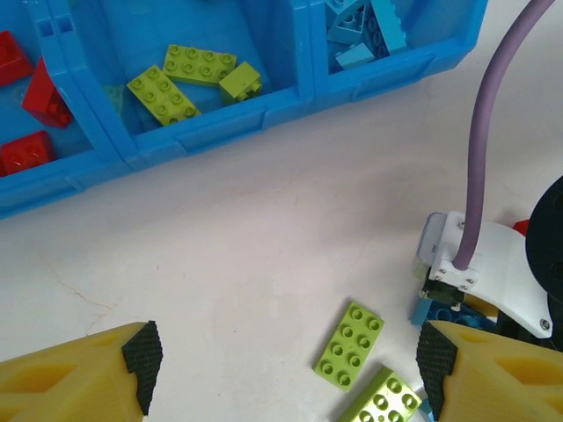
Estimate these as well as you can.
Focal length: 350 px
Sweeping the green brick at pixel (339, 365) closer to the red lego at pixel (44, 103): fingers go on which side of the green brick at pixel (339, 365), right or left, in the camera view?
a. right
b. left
a

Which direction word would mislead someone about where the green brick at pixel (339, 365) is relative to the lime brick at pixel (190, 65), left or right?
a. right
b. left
b

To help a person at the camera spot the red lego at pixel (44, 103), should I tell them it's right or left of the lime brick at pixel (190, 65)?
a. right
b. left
b

